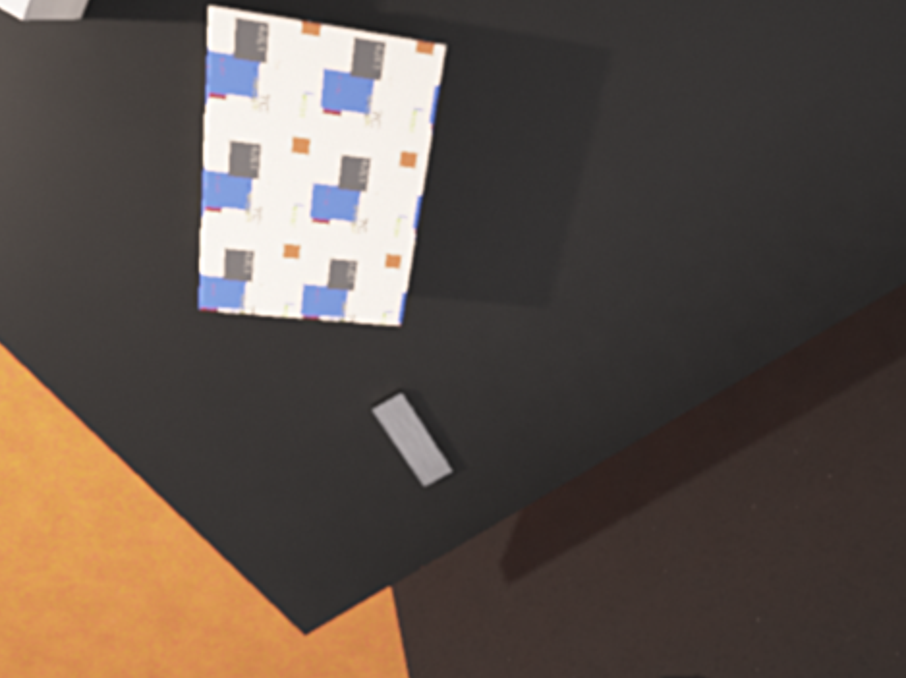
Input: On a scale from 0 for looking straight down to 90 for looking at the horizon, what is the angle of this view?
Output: Around 28 degrees.
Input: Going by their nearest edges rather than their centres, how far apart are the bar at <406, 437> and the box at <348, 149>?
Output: Around 7 cm.
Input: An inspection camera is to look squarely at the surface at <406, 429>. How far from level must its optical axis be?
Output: Around 90 degrees.
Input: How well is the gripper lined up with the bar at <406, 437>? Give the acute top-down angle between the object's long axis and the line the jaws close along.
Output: Around 63 degrees.
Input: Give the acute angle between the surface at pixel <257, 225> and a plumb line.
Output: Around 90 degrees.
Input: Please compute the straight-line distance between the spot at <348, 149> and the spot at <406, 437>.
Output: Around 21 cm.
